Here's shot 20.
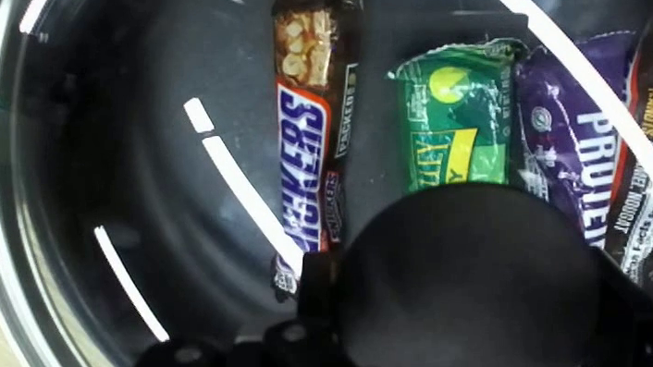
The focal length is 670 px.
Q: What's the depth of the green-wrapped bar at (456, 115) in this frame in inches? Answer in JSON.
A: {"answer_in": 9.8}
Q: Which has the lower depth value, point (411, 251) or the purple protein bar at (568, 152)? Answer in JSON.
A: {"answer": "point (411, 251)"}
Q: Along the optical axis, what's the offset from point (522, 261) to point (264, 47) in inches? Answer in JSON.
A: {"answer_in": 5.1}
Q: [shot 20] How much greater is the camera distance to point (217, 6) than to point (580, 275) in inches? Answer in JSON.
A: {"answer_in": 4.9}
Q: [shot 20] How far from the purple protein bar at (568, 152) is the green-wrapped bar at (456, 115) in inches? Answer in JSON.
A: {"answer_in": 1.7}
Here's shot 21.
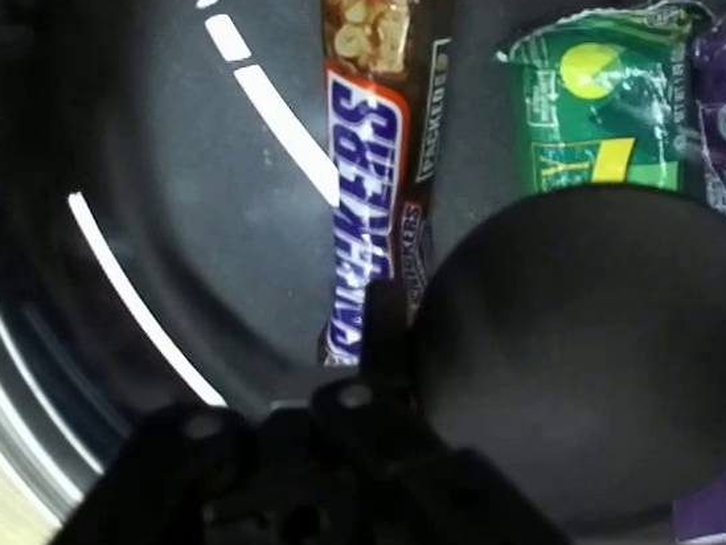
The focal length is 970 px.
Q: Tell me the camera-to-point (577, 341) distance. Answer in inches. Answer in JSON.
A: {"answer_in": 5.6}
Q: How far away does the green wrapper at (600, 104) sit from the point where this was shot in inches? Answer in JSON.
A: {"answer_in": 8.9}
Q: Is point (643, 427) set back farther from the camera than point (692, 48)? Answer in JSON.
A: {"answer": false}
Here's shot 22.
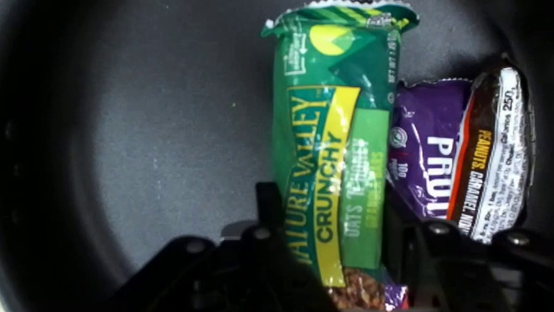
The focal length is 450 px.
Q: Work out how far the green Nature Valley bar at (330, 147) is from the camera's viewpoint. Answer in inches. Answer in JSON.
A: {"answer_in": 5.9}
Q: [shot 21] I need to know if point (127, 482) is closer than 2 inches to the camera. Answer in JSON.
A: {"answer": false}
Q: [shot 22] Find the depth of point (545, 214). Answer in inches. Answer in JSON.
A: {"answer_in": 8.9}
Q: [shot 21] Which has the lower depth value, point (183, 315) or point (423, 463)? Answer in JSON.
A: {"answer": "point (423, 463)"}
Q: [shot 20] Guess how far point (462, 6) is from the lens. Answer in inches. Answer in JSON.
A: {"answer_in": 10.3}
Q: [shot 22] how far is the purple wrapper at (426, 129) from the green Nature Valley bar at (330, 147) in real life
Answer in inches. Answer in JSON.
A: {"answer_in": 3.0}
